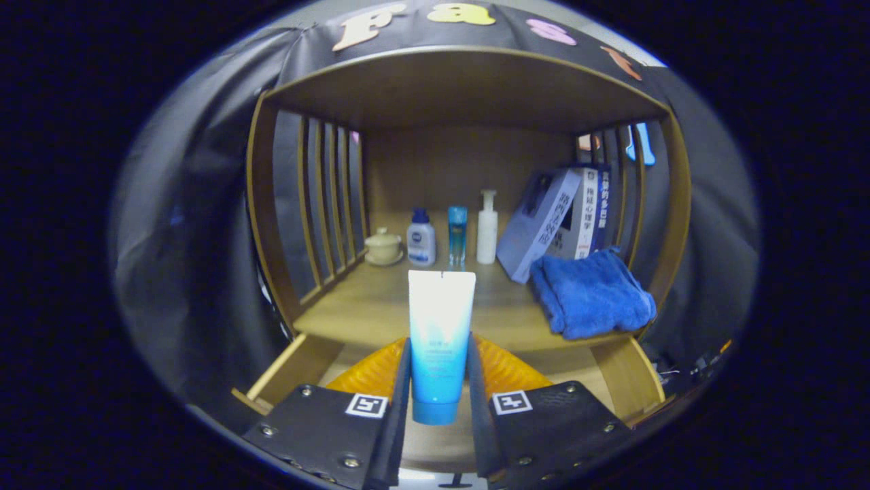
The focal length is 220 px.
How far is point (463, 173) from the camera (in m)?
0.48
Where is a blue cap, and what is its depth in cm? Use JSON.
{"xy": [420, 217], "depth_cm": 45.0}
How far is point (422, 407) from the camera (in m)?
0.11
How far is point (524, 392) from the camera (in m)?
0.06
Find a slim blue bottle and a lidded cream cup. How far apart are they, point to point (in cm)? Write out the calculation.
Slim blue bottle: pixel (457, 235), depth ≈ 46.7 cm
Lidded cream cup: pixel (384, 246), depth ≈ 46.5 cm
Offset in the image plane ≈ 15.8 cm
Depth offset = 46.7 - 46.5 = 0.2 cm
Straight-line distance = √(offset in the image plane² + depth offset²) = √(15.8² + 0.2²) = 15.8 cm
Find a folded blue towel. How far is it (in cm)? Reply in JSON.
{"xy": [589, 293], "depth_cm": 23.6}
